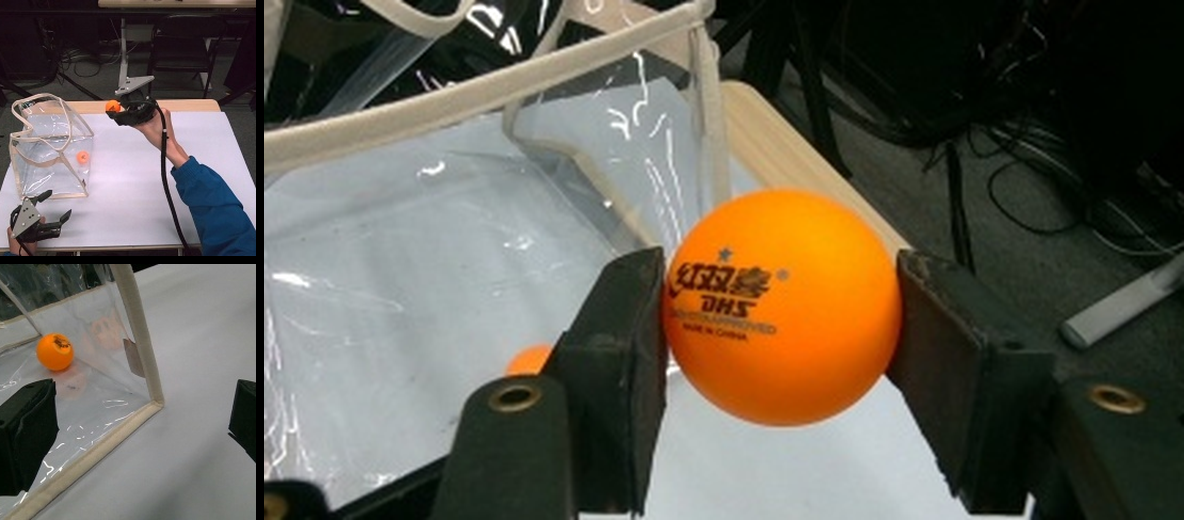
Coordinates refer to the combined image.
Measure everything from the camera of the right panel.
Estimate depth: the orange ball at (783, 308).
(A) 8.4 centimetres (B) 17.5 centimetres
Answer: (A)
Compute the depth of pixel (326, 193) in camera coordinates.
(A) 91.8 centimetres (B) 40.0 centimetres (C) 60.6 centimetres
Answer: (B)
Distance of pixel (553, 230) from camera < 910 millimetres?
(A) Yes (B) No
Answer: (A)
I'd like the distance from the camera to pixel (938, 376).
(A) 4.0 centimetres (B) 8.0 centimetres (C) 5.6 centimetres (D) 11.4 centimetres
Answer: (B)
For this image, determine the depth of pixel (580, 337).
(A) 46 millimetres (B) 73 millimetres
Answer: (B)
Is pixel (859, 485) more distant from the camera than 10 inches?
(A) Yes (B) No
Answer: (A)
